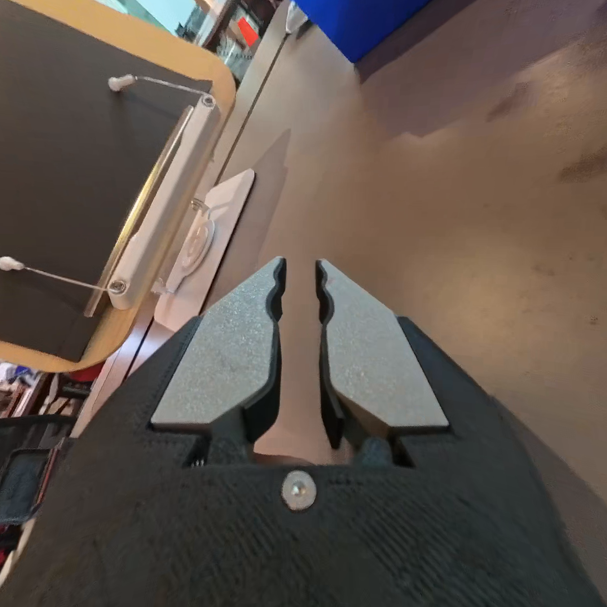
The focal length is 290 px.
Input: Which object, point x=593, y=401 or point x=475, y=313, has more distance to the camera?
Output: point x=475, y=313
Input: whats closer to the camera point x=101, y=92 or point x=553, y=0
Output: point x=553, y=0
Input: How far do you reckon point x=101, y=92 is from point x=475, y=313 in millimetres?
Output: 359
